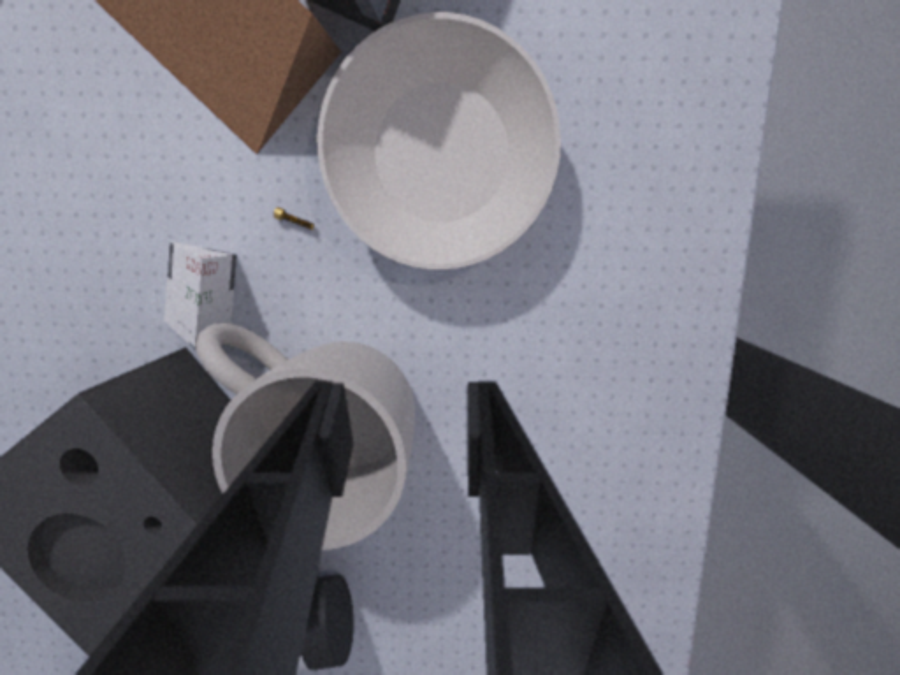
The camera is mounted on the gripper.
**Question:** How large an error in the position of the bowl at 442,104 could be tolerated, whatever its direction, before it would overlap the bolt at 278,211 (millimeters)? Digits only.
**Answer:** 29

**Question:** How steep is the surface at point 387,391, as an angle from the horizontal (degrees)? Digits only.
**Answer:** 88

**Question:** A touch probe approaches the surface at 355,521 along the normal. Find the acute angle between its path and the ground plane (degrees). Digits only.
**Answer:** 1

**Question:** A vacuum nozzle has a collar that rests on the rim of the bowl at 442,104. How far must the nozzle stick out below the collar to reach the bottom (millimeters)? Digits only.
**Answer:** 24

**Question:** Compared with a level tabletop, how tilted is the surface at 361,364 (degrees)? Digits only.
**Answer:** 87

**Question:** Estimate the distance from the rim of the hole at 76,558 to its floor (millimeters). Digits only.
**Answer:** 7

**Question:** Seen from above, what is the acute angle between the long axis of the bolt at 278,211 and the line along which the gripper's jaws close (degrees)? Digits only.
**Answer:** 21

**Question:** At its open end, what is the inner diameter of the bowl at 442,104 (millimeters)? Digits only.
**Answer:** 100

